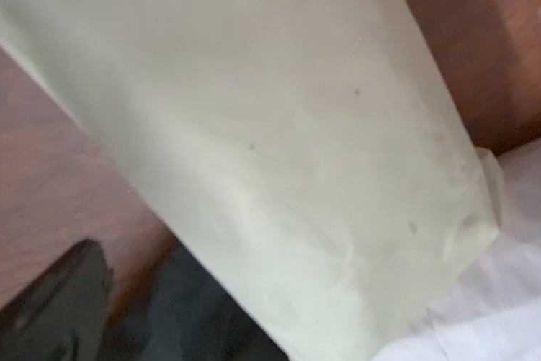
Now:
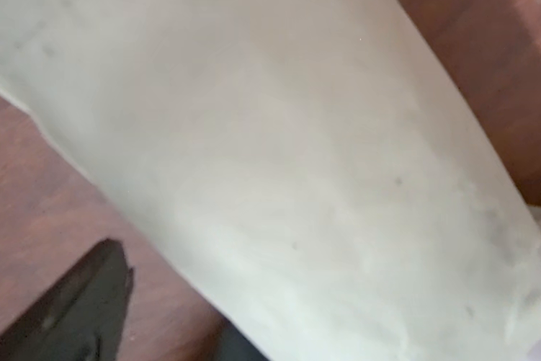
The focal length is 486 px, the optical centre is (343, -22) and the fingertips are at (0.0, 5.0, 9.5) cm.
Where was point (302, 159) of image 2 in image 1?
[263, 61]
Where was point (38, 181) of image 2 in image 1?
out of view
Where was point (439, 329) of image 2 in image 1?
[383, 243]
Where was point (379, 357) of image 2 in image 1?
[325, 267]
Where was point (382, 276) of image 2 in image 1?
[334, 186]
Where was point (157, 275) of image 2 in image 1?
[98, 205]
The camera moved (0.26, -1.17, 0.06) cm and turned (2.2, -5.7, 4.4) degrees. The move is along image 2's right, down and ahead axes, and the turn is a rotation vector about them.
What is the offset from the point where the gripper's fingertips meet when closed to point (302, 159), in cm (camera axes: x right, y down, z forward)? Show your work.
Match in image 1: (263, 61)
Lens distortion: small, but non-square pixels can throw off triangulation
Depth ≈ 8.2 cm
Right of the camera ≈ -0.7 cm
Down from the camera ≈ 2.8 cm
Offset = (right, down, depth) - fingertips = (-0.7, 2.8, 8.2) - (0.0, 5.0, 9.5) = (-0.7, -2.2, -1.3) cm
Would the fingertips close on that exact spot? no
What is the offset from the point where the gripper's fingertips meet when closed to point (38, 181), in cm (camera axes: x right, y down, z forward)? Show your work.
Match in image 1: out of view, so can't triangulate
Depth ≈ 14.0 cm
Right of the camera ≈ -8.8 cm
Down from the camera ≈ 5.5 cm
Offset = (right, down, depth) - fingertips = (-8.8, 5.5, 14.0) - (0.0, 5.0, 9.5) = (-8.8, 0.5, 4.5) cm
Would the fingertips close on that exact spot? no
